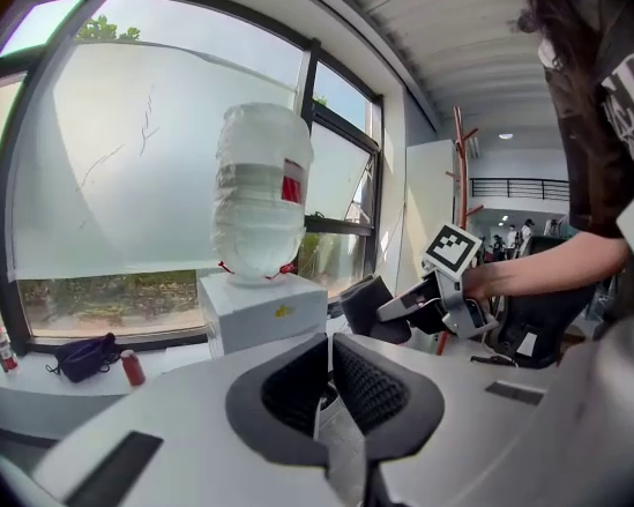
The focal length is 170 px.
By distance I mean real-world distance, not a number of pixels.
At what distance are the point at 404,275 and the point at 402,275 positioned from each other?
0.079 ft

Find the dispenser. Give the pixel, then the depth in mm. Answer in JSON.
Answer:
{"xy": [263, 308], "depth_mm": 368}

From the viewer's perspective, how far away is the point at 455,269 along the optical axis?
0.19 metres

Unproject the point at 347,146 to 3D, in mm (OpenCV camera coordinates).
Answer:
(249, -930, 1341)

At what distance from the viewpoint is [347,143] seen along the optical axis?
1.33 metres

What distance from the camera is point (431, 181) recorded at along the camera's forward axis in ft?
3.98

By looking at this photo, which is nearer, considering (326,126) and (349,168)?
(326,126)

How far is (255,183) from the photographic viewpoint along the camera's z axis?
36.8 centimetres

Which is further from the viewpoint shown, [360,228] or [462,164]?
[360,228]

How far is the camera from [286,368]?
0.231ft

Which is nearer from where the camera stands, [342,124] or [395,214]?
[342,124]

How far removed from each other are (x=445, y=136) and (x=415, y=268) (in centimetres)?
220.8

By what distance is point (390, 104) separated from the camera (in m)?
1.38

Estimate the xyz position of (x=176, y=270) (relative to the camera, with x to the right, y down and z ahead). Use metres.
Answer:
(-0.747, 0.096, 0.798)

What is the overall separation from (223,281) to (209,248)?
521 millimetres

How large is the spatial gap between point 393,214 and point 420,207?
0.880ft

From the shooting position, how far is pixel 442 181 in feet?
3.74

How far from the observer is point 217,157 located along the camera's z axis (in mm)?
390
